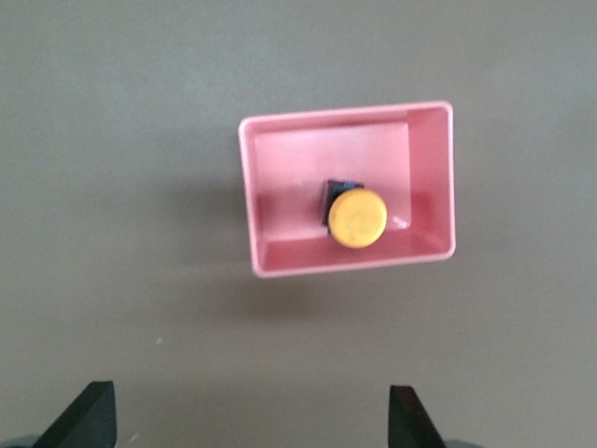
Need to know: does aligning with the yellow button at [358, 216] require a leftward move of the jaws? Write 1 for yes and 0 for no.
0
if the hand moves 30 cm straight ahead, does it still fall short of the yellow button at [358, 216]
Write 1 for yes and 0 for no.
0
